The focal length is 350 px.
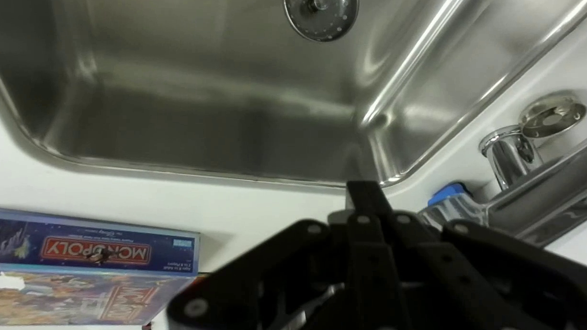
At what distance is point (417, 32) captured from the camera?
0.412 metres

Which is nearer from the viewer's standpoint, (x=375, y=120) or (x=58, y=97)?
(x=58, y=97)

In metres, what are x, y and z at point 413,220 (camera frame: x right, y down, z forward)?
(0.043, 0.020, 0.126)

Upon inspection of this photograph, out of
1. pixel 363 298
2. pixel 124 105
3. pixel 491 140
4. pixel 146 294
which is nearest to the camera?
pixel 363 298

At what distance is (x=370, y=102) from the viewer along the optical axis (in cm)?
49.7

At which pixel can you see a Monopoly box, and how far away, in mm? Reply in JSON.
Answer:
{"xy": [94, 251], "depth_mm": 491}

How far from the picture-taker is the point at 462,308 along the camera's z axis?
78 mm

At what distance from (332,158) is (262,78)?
0.474ft

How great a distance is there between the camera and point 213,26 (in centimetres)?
40.2

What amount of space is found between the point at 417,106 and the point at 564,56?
0.183m

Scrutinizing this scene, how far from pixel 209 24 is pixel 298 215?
287mm

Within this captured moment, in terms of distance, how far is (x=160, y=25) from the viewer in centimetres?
39.6

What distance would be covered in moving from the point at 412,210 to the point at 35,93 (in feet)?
1.552

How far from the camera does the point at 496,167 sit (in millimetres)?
364

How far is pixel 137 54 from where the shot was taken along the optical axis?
0.421 meters

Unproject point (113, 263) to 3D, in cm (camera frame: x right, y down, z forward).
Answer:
(-25.2, 13.8, 49.5)

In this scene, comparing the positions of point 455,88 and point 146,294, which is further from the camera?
point 146,294

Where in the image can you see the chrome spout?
[543, 203]

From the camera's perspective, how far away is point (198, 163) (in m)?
0.441
